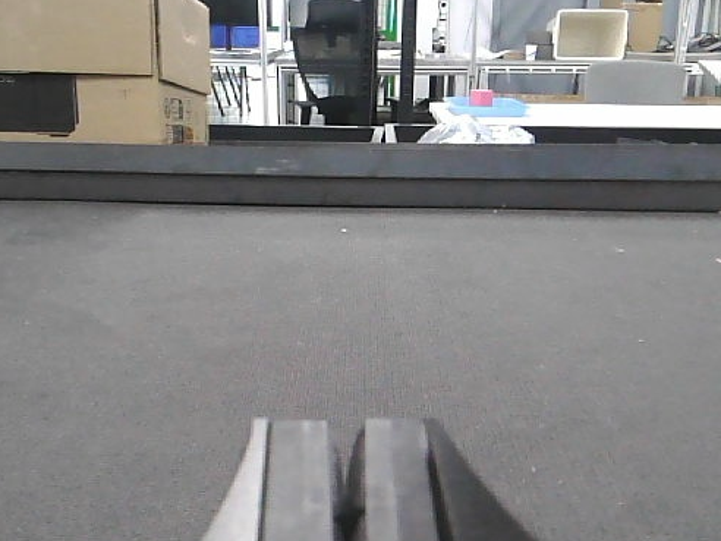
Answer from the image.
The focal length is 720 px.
Measured point to point, the surface at (334, 286) and the surface at (115, 169) are 43 centimeters apart.
Ranking the surface at (430, 354) and the surface at (115, 169) by depth, the farther comes out as the surface at (115, 169).
From the surface at (554, 298) to the surface at (150, 34) it is 61 centimeters.
